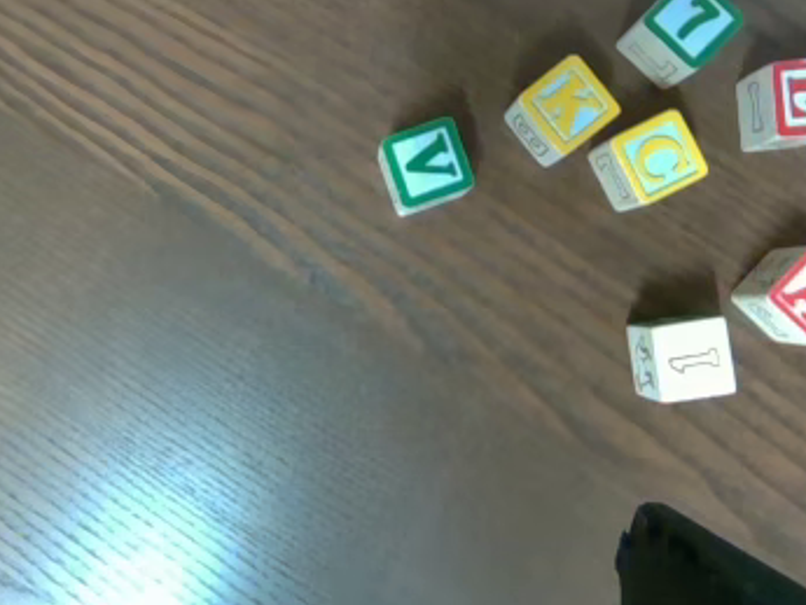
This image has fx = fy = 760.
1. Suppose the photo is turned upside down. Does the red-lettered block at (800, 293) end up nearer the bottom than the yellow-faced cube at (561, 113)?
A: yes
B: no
B
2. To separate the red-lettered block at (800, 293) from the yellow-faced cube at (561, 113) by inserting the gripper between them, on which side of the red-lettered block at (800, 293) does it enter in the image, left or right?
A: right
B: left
B
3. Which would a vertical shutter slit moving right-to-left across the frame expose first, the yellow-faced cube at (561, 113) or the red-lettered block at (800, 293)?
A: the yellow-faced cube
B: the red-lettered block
B
